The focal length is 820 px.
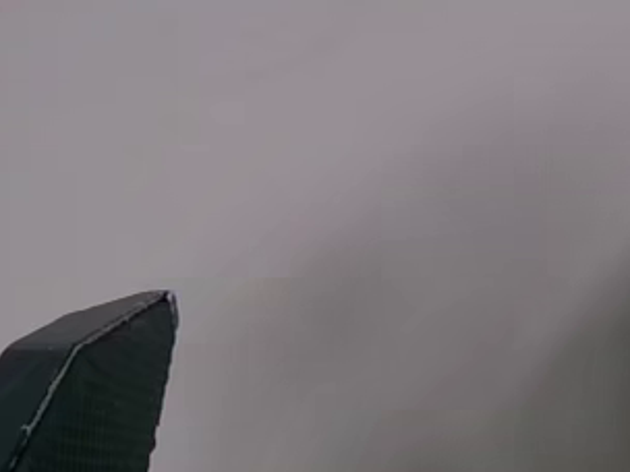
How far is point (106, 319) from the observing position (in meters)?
0.09

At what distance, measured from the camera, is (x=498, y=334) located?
16.0 cm

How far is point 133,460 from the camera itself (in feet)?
0.29

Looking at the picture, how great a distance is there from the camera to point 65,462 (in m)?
0.07

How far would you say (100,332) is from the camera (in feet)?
0.27
